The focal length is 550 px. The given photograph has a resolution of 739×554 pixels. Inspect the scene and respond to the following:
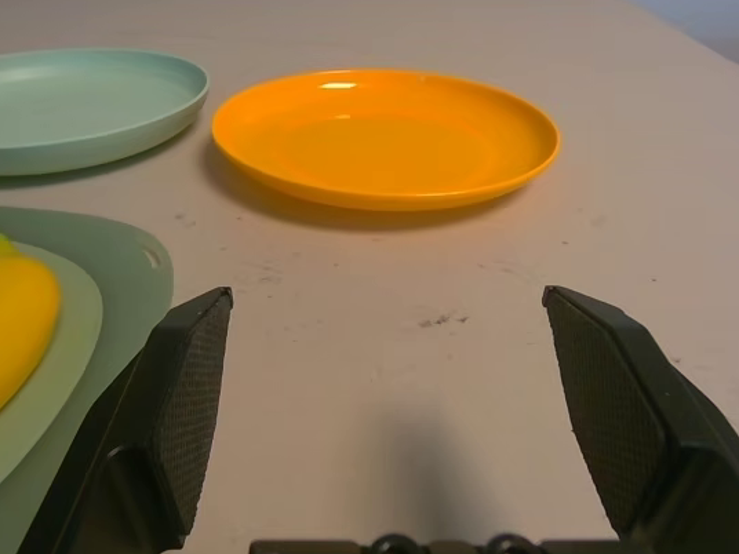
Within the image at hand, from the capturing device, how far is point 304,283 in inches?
8.87

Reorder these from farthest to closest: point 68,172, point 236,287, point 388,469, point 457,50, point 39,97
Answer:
point 457,50 → point 39,97 → point 68,172 → point 236,287 → point 388,469

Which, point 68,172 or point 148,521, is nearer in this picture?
point 148,521

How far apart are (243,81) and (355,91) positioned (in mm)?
95

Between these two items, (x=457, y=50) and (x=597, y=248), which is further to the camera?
(x=457, y=50)

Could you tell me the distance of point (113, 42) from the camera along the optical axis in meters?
0.484

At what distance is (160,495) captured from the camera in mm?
83

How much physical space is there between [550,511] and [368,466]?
52 millimetres

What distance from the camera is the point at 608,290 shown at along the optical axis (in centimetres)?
23.1

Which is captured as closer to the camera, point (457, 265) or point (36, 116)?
point (457, 265)

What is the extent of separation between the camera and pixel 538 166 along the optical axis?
274 mm

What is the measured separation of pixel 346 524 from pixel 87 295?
0.452 feet

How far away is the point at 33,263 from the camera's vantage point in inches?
7.51

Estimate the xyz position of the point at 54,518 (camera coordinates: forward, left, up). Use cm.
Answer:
(6.8, 4.1, -3.1)

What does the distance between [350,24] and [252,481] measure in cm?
51.3

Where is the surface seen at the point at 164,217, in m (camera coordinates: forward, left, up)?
(0.260, 0.100, 0.029)

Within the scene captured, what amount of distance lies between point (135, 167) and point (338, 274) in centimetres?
14.8

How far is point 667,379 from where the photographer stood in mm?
87

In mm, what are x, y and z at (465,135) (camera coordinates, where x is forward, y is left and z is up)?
(337, -59, 87)

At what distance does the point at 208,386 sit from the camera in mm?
109

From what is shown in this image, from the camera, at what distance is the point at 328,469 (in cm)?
15.8

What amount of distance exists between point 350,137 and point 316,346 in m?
0.175

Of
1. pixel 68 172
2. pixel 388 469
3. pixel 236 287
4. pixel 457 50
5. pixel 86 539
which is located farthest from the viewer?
pixel 457 50
